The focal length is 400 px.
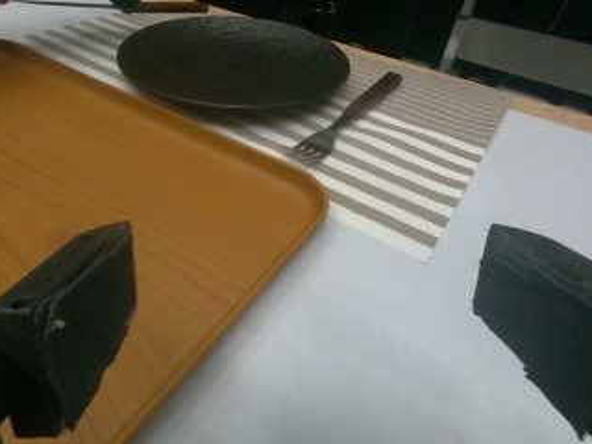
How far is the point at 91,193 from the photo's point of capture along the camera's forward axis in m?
0.235

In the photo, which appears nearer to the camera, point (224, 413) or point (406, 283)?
point (224, 413)

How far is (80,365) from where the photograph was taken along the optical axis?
0.067 metres

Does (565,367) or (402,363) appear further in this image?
(402,363)

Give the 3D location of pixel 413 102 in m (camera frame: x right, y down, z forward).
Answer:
(0.108, -0.110, 0.380)

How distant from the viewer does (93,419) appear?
0.147 meters

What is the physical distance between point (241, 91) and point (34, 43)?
0.237 metres

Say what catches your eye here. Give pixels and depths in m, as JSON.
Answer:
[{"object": "plate", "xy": [234, 58], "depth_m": 0.391}, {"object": "tray", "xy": [12, 167], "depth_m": 0.242}, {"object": "placemat", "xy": [417, 167], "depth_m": 0.302}, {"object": "fork", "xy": [345, 115], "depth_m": 0.338}]

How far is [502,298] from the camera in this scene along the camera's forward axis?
0.278 feet

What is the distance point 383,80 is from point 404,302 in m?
0.255

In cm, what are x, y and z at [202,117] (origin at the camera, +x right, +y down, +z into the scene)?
(-7.4, -8.3, 31.4)

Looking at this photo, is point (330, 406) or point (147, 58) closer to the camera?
point (330, 406)

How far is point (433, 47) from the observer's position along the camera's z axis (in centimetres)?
165.1

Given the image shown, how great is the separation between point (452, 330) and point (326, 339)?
63mm

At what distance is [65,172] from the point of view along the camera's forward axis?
24.5 centimetres

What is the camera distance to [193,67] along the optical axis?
366 mm

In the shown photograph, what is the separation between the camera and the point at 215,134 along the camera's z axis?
28.0 cm

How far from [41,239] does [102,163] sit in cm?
7.2
